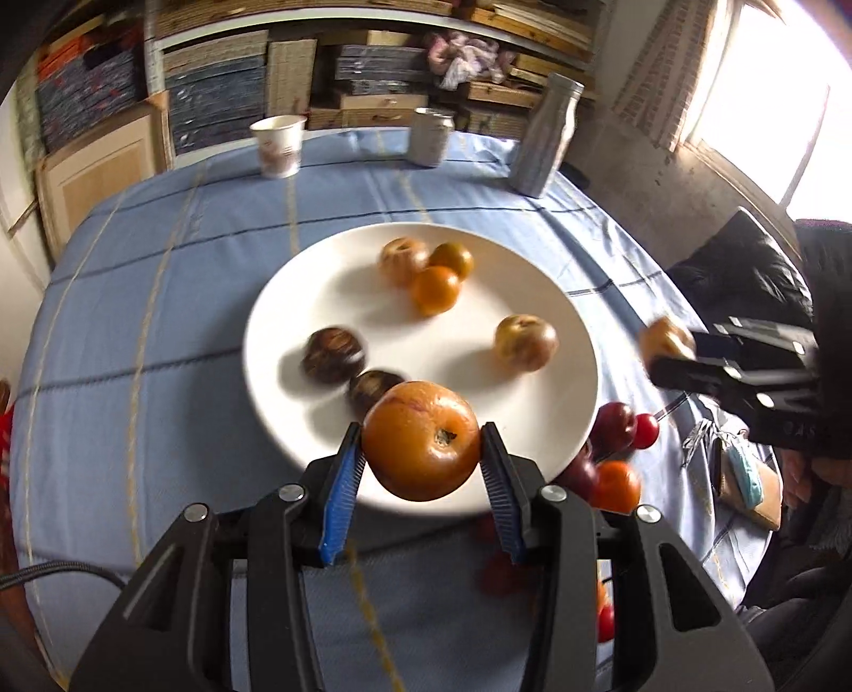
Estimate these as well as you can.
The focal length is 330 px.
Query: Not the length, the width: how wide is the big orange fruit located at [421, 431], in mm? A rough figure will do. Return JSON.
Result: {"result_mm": 40}
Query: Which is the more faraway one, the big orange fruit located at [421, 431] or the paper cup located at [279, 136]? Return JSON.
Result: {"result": "paper cup"}
